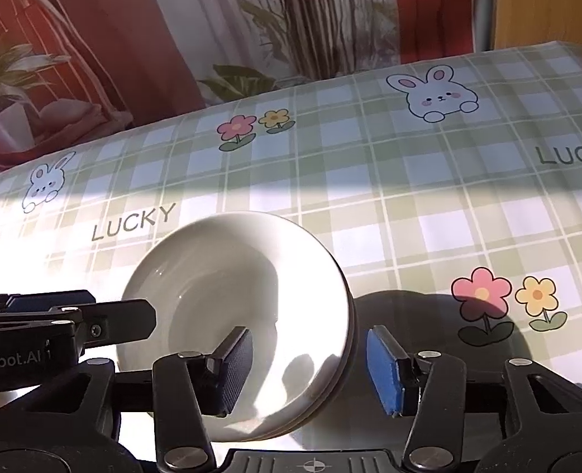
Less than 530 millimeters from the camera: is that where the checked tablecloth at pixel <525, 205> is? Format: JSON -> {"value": true}
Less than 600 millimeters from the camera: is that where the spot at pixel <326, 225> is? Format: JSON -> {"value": true}
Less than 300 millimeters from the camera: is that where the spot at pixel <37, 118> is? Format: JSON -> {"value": false}
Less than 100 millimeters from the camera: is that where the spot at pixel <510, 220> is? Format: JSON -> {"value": false}
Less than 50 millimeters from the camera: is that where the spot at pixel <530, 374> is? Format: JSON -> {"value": false}
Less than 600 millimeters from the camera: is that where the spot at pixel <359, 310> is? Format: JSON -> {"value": true}
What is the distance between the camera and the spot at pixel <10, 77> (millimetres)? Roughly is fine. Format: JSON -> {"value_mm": 474}
